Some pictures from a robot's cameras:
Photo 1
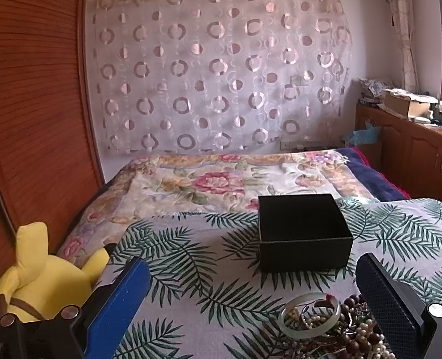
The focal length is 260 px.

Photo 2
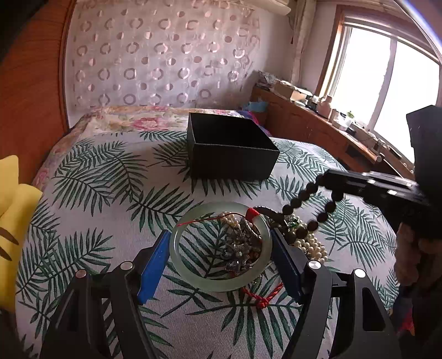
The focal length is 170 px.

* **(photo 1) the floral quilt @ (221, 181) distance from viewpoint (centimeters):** 130
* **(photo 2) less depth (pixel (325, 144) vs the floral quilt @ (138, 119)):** floral quilt @ (138, 119)
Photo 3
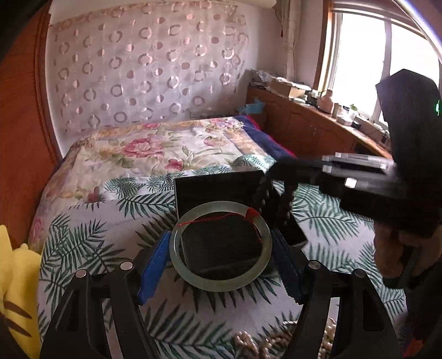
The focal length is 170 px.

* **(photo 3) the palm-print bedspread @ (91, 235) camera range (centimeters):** 19
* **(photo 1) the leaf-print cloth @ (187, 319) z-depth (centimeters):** 28
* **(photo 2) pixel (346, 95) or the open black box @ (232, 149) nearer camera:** open black box @ (232, 149)
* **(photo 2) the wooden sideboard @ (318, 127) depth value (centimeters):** 128
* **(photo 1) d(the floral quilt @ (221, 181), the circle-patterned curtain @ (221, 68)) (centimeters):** 116
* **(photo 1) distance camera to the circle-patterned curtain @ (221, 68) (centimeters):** 200
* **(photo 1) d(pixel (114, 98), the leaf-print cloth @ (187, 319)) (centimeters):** 218
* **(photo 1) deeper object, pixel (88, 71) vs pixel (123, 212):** pixel (88, 71)
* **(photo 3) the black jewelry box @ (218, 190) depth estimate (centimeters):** 24
